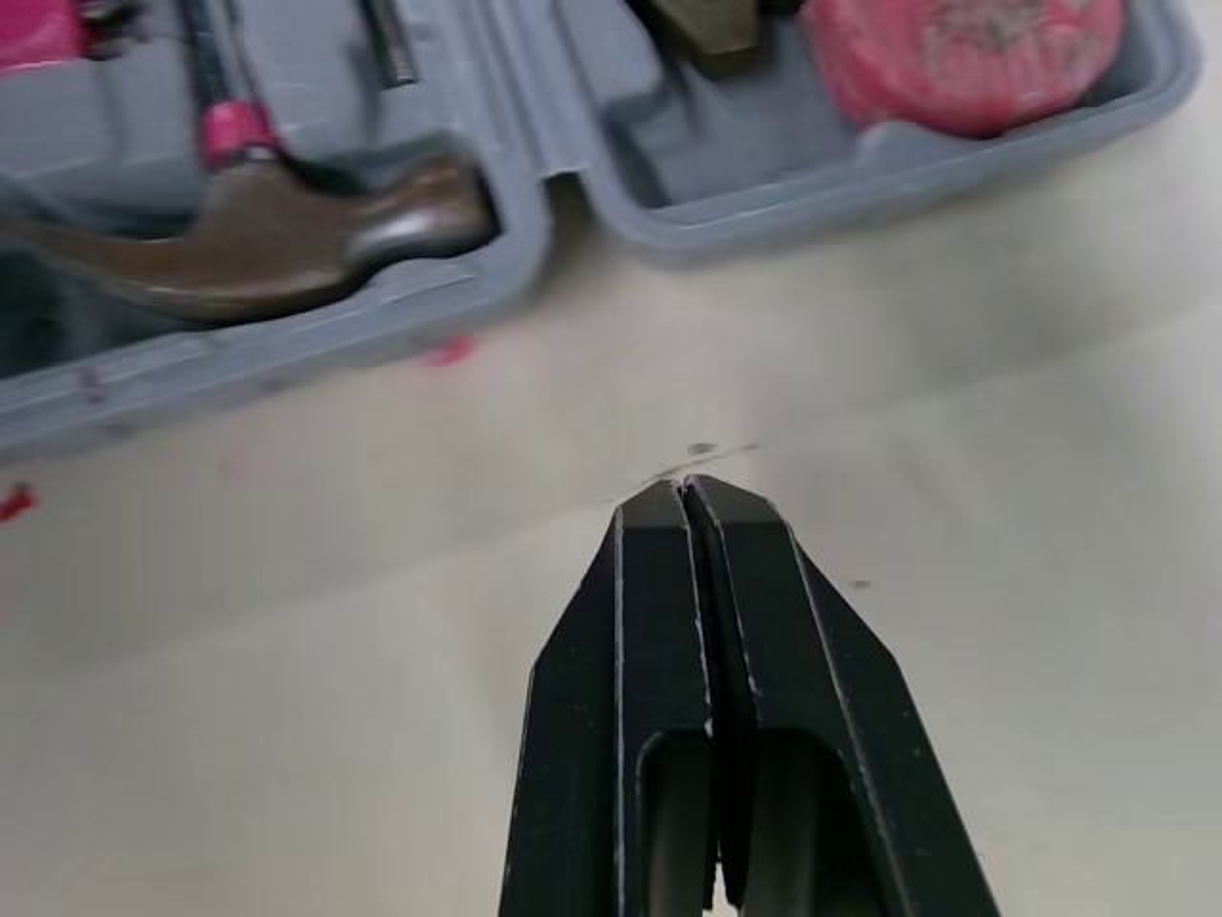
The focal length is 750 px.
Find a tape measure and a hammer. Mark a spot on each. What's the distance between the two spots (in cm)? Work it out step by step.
Tape measure: pixel (967, 48), depth: about 13.6 cm
Hammer: pixel (287, 218), depth: about 12.5 cm
Gap across the image: about 12.6 cm
Depth gap = 13.6 - 12.5 = 1.1 cm
Total distance = sqrt(gap across the image^2 + depth gap^2) = sqrt(12.6^2 + 1.1^2) = 12.6 cm
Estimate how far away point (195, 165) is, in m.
0.130
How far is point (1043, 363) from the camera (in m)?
0.145
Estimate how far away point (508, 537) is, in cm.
13.4
